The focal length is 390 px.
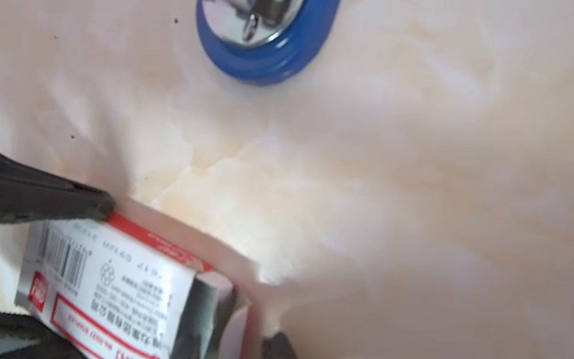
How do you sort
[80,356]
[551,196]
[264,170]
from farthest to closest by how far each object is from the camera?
[80,356]
[264,170]
[551,196]

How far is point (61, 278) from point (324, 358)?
0.09 m

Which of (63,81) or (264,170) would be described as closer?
(264,170)

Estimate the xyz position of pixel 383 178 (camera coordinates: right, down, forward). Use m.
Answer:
(0.020, -0.001, 0.090)

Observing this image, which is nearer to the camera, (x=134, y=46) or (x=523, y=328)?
(x=523, y=328)

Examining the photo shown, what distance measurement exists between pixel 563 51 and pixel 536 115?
1.1 cm

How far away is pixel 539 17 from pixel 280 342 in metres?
0.08

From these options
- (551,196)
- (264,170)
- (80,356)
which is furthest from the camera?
(80,356)

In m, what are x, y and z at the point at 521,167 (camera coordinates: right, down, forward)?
(0.043, -0.003, 0.080)

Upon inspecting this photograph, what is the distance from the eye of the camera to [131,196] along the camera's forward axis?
4.77 inches

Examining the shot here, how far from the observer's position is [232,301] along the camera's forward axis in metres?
0.10

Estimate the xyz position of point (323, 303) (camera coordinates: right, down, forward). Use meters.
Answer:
(0.008, 0.027, 0.097)

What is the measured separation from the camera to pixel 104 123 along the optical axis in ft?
0.41

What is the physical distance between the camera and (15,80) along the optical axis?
0.14 meters

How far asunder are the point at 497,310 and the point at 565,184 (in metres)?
0.03

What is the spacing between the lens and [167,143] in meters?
0.11

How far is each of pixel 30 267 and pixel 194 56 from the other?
0.09 m

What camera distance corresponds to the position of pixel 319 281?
0.10 m

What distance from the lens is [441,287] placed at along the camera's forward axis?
0.09m

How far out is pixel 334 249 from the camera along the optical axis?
95 millimetres

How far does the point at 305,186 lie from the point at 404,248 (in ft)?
0.08

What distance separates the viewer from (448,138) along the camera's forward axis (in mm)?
84

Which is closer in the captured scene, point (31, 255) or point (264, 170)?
point (264, 170)
